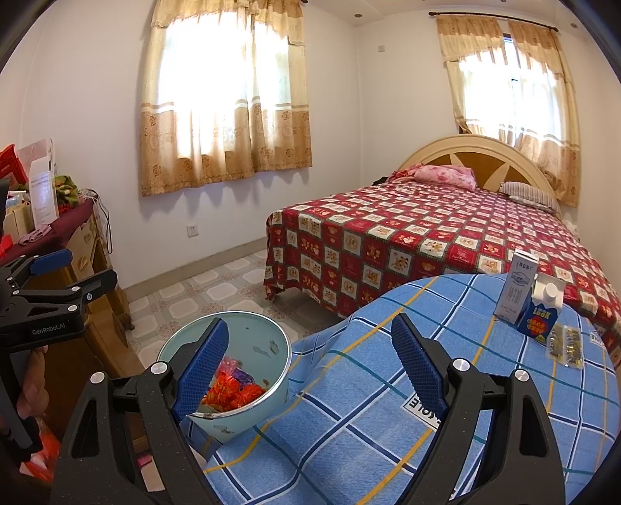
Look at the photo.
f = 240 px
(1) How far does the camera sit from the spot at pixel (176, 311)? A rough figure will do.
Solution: 1.3 m
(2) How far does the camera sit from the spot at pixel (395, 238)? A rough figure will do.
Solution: 0.7 m
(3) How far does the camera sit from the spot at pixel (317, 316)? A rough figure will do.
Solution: 1.3 m
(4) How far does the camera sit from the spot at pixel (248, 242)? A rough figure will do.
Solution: 2.1 m
